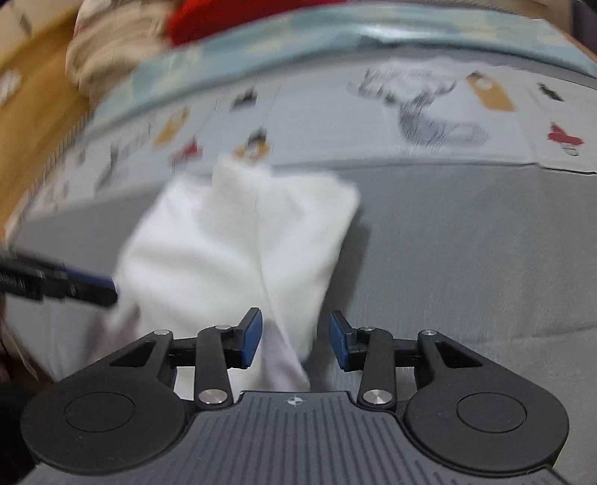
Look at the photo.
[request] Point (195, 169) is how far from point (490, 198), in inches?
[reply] approximately 16.2 in
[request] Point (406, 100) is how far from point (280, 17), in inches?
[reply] approximately 20.2 in
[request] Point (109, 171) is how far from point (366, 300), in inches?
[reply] approximately 24.2 in
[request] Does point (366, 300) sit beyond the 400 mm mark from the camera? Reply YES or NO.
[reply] NO
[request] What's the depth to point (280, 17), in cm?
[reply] approximately 58.2 cm
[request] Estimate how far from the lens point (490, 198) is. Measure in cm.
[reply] approximately 25.0 cm
